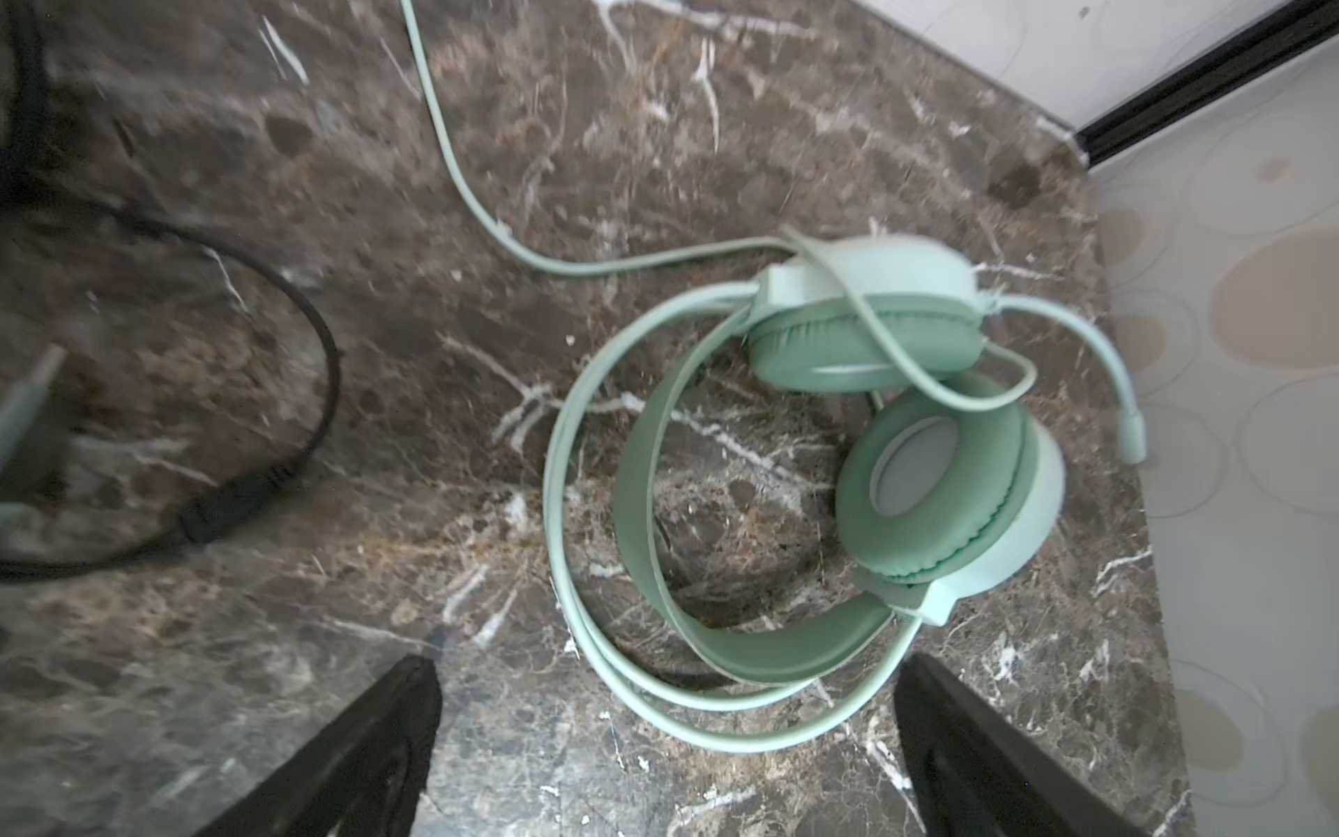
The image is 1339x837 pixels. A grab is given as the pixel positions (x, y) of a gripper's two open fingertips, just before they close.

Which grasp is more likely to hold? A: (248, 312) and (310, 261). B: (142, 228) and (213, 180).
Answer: A

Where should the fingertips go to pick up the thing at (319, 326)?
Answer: [[271, 479], [294, 249]]

